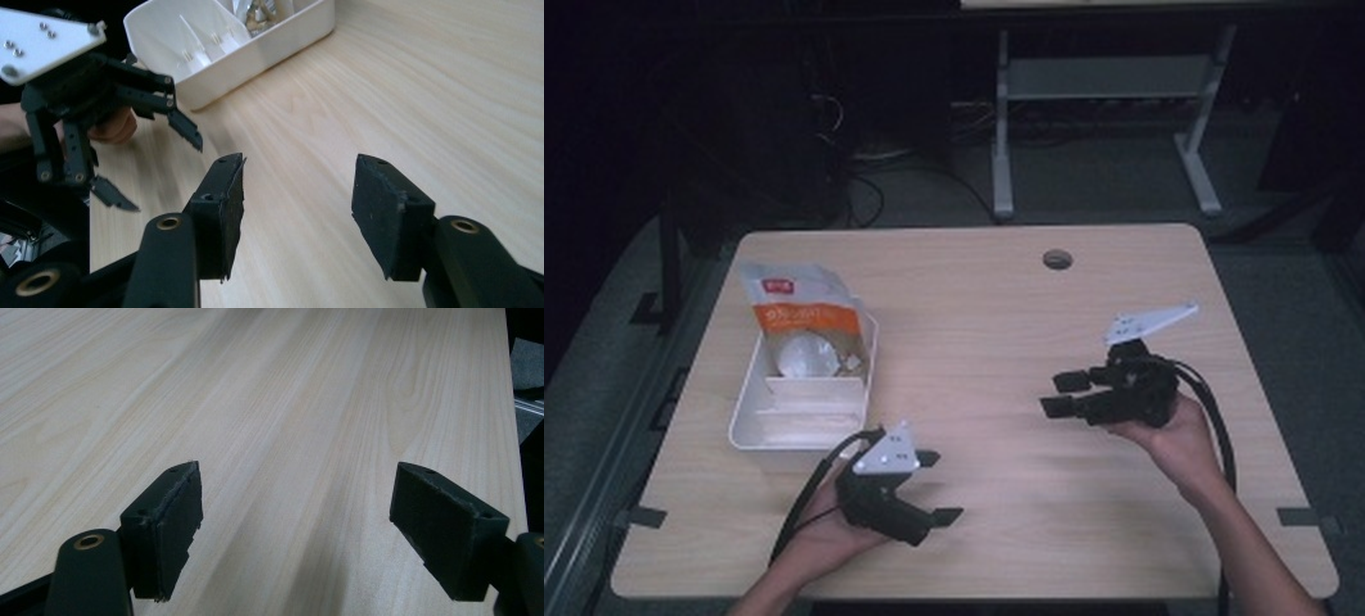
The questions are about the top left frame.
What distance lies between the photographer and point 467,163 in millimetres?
198

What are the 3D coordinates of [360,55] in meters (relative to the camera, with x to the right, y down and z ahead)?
(0.097, -0.108, 0.307)

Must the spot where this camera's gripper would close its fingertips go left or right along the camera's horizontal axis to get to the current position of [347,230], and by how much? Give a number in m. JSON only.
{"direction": "right", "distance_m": 0.045}

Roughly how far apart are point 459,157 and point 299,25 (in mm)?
209

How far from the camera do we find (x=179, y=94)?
30.6 cm

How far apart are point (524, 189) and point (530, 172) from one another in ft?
0.046

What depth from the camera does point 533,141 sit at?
0.193 meters

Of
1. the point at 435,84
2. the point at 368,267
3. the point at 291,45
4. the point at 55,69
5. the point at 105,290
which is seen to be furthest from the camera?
the point at 291,45

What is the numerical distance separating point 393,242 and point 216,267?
0.156 ft

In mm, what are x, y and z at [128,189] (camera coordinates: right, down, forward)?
(-154, 38, 299)

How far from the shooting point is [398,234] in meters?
0.071

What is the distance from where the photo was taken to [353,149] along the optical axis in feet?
0.778

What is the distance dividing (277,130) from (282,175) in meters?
0.054

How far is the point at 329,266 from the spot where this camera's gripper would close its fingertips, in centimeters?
10.7

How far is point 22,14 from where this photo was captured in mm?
181

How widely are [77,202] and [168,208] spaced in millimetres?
335

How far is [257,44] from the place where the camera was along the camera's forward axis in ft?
0.991

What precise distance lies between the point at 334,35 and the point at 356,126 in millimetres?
154

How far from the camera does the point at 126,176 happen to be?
1.027ft

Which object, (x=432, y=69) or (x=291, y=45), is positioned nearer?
(x=432, y=69)

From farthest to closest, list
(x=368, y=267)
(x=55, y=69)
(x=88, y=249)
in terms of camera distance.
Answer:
(x=88, y=249), (x=55, y=69), (x=368, y=267)

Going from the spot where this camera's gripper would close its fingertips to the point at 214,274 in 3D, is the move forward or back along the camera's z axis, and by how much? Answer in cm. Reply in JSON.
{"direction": "back", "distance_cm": 3.7}

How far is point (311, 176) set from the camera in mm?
235

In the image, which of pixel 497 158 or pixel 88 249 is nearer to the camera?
pixel 497 158

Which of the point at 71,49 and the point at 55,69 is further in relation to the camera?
the point at 55,69

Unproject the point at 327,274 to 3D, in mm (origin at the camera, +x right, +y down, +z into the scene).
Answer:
(37, 81, 185)

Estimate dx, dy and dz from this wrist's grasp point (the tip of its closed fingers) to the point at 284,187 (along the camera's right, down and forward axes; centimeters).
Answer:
(0.2, 2.1, 12.5)
